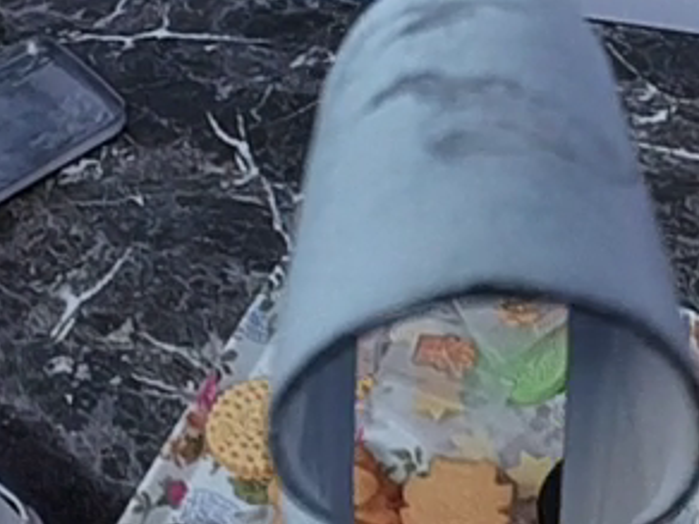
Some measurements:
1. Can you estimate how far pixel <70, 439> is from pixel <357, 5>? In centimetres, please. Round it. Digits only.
39
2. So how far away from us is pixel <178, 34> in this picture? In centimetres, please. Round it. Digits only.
61
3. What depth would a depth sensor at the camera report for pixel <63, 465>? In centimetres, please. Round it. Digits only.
36
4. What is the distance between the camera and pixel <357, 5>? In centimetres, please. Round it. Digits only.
60
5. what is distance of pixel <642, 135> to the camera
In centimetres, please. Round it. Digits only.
45
